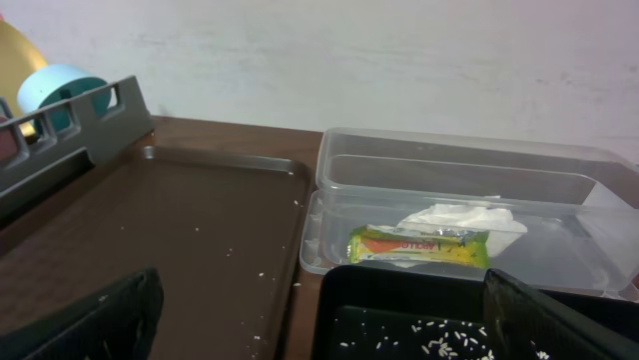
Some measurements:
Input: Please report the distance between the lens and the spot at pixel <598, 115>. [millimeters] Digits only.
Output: 538
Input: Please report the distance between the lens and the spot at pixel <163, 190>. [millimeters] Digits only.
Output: 424
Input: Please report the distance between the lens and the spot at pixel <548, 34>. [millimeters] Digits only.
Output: 490
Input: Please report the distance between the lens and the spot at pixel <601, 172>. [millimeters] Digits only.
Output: 353
